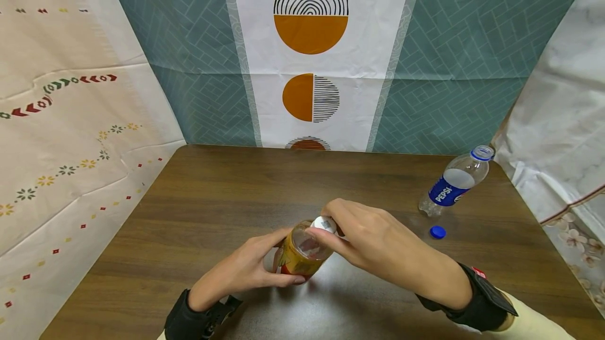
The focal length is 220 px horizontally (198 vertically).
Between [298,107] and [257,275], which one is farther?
[298,107]

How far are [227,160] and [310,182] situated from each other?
27.7cm

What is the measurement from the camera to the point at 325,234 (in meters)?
0.255

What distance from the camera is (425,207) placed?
0.554 meters

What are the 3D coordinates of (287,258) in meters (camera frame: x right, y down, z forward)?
(-0.026, 0.140, 0.317)

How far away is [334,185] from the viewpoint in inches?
24.53

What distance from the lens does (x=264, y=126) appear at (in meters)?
0.671

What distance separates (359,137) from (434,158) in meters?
0.242

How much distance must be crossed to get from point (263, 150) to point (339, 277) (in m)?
0.463

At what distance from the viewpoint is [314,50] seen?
0.500 metres

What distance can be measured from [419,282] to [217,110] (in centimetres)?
63.5

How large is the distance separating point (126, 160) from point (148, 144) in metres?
0.096

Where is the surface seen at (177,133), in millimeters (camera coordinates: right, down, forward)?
(-424, -136, 739)

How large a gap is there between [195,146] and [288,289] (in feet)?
1.898

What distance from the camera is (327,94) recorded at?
0.584m

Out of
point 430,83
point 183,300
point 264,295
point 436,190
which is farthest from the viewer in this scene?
point 430,83

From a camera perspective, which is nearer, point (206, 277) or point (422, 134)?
point (206, 277)

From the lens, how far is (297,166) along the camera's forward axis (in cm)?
67.5

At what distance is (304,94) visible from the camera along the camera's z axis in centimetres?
58.8

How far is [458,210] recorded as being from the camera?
0.556 metres

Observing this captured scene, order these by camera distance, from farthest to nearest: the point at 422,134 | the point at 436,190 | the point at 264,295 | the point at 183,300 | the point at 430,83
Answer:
the point at 422,134, the point at 430,83, the point at 436,190, the point at 264,295, the point at 183,300

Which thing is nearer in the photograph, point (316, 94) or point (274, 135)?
point (316, 94)

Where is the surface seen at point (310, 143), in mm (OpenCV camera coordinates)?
(15, -95, 705)
